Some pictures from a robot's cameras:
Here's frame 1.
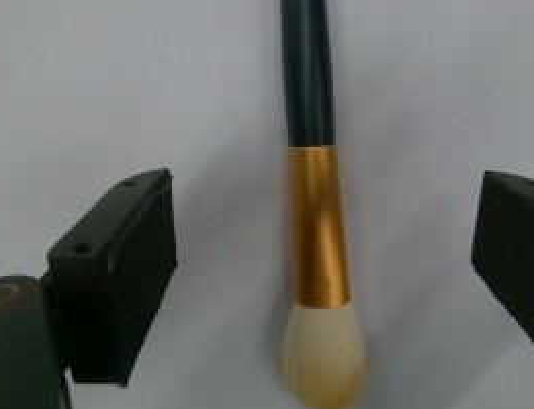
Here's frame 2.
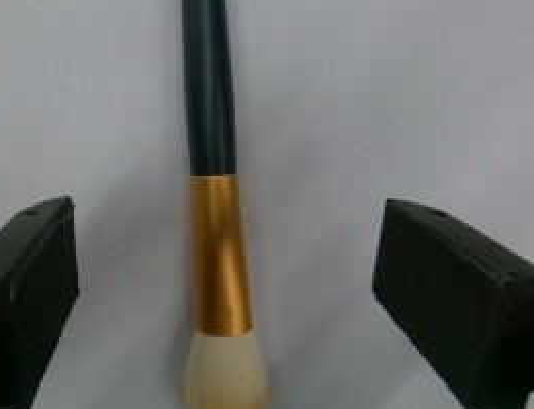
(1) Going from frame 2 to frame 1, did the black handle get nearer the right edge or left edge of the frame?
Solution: Right edge
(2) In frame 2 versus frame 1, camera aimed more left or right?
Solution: Right
